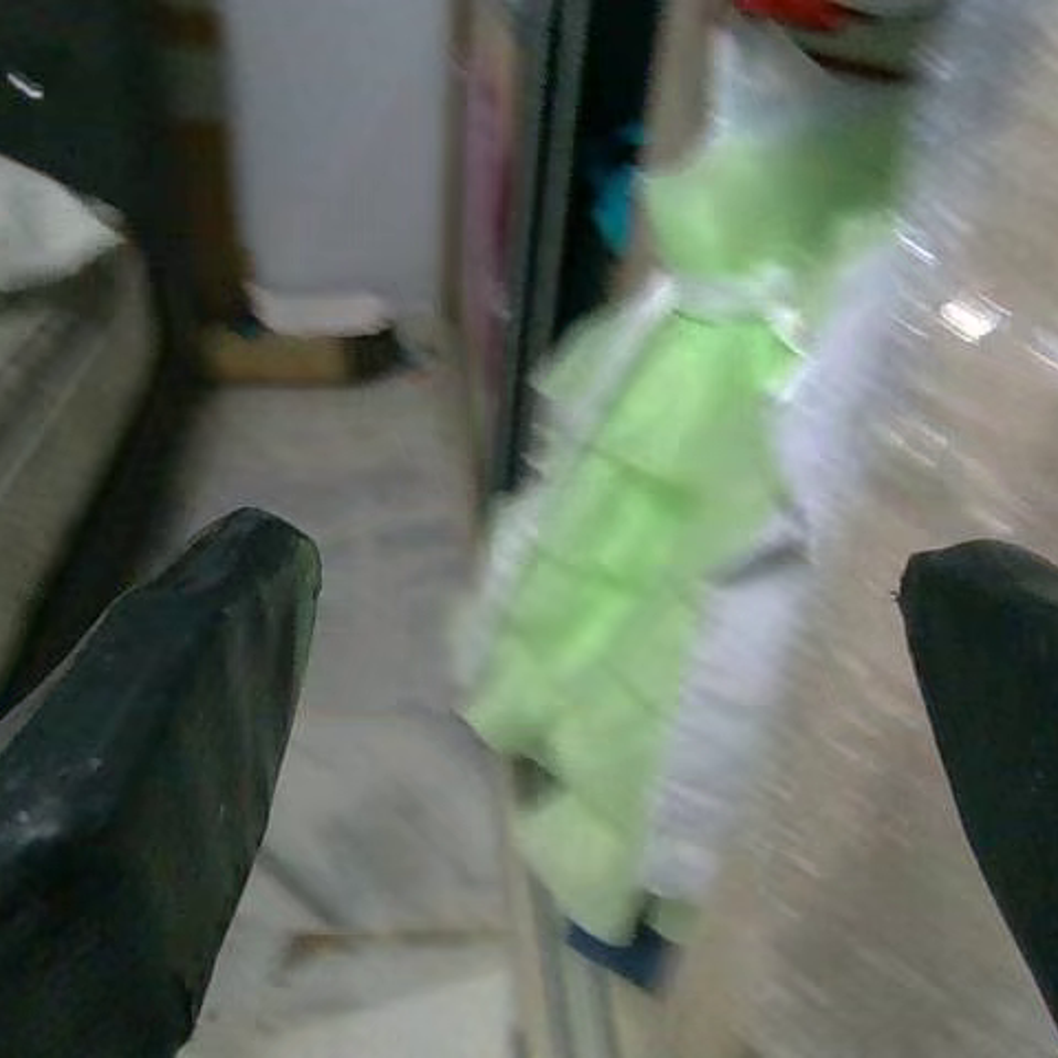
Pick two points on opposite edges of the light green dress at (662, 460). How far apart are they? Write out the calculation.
Physical span: about 55.7 cm
Opposite edges: (545, 879), (753, 141)
Span in pixels = sqrt((753 - 545)^2 + (879 - 141)^2) = 767 px
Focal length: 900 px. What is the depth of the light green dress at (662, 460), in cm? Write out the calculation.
Depth = focal length * physical span / span in pixels = 900 * 55.7 / 767 = 65.4 cm
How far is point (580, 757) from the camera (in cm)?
62.7
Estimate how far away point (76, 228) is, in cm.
99.5
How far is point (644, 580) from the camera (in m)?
0.745
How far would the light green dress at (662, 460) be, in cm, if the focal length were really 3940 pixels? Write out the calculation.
Depth = focal length * physical span / span in pixels = 3940 * 55.7 / 767 = 286.1 cm
